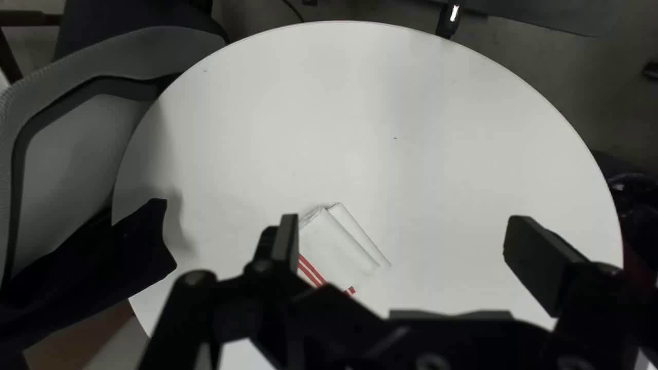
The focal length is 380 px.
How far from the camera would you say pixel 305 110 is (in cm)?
58.2

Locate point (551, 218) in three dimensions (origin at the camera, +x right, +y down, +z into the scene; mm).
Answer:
(336, 50, 573)

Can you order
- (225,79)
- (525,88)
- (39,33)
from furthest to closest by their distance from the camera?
(39,33) → (225,79) → (525,88)

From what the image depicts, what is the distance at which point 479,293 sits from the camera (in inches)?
25.19

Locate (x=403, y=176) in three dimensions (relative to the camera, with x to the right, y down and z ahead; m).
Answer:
(0.115, -0.015, 0.589)

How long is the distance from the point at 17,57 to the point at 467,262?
1.807 meters

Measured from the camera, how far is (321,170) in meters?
0.609

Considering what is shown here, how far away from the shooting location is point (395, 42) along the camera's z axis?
1.741 ft

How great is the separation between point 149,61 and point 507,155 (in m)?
0.568

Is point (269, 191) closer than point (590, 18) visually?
No

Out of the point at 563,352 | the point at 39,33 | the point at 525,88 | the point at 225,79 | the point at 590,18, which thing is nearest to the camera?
the point at 563,352

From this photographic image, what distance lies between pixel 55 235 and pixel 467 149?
1.875 feet

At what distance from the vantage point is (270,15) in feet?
4.305

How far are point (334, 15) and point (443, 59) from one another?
2.726 feet

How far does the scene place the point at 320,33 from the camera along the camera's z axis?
21.48 inches

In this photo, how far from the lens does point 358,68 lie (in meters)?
0.549

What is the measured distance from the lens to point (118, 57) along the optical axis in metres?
0.538

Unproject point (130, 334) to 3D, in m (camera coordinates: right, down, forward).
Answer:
(-0.872, 0.653, 1.654)

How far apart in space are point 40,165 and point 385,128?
1.425 feet

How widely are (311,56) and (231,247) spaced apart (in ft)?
1.202

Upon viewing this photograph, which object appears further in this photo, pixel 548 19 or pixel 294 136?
pixel 294 136

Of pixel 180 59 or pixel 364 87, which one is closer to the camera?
pixel 364 87

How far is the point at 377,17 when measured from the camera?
1.224 m
